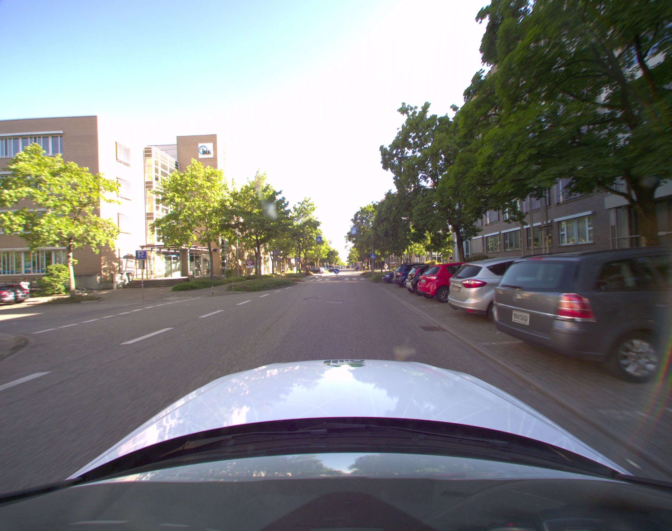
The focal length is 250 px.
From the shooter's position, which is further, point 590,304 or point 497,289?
point 497,289

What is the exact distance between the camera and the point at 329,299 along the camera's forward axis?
11825 millimetres

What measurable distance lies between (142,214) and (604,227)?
4345 centimetres

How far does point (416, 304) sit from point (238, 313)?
21.8ft

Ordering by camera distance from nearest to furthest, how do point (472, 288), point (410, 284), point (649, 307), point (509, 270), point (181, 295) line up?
point (649, 307)
point (509, 270)
point (472, 288)
point (410, 284)
point (181, 295)

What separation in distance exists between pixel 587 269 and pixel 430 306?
232 inches

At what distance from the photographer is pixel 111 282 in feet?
74.6

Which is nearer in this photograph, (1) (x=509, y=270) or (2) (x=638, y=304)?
(2) (x=638, y=304)

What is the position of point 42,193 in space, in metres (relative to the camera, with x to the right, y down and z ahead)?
(-17.99, -4.23, 15.14)

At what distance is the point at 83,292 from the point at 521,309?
1147 inches

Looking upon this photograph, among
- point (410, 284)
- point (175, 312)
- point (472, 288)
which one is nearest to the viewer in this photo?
point (472, 288)

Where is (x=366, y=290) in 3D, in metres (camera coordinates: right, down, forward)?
(1.65, 1.64, 15.70)

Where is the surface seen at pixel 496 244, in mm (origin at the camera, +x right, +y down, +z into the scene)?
(19349, -2333, 31284)

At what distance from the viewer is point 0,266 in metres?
24.7

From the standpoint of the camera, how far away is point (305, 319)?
23.9ft

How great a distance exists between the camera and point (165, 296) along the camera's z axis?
57.3 feet

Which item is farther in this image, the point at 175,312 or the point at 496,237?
the point at 496,237

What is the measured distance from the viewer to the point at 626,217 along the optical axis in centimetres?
1644

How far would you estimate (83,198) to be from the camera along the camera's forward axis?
58.2 feet

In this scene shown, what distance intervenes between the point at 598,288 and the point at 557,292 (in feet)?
1.37

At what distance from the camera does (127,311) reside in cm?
1124

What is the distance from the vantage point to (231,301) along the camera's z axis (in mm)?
12808

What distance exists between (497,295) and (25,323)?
51.6 feet
